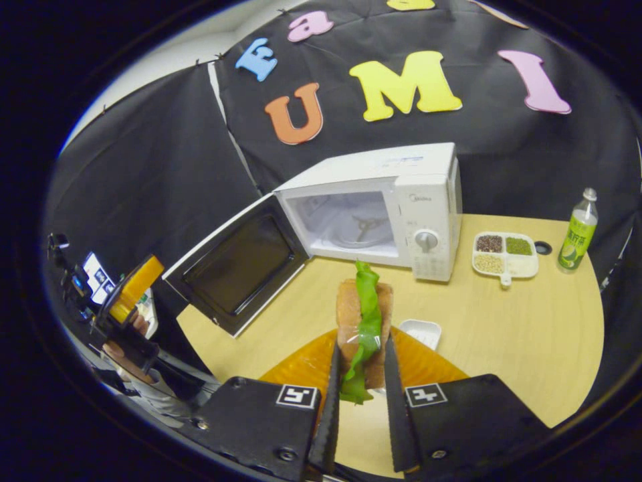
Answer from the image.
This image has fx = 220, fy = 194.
please estimate depth for pixel (305, 153)
Use millimetres. A rough figure will do. Answer: ~842 millimetres.
Guess how far pixel (288, 290) is from the lens. Use millimetres. A rough figure will do. Answer: ~566 millimetres.
Check: pixel (262, 198) nearer than 200 millimetres to camera? True or false? Answer: False.
Answer this for the image: pixel (340, 99) closer to the camera than pixel (276, 157)? True or false? Answer: True.
how far pixel (276, 157) from pixel (288, 290)
Use millimetres. A rough figure will do. Answer: ~711 millimetres.
Depth reading at pixel (296, 108), in millimetres? A rough figure will do. Answer: ~712 millimetres.
How far does pixel (182, 288) lie from the point of view of this shot, in millimetres? A rough figure will do. Answer: ~385 millimetres.
Straight-line distance, pixel (340, 99) to pixel (262, 198), in millimetres? A rough figure will do. Answer: ~495 millimetres.
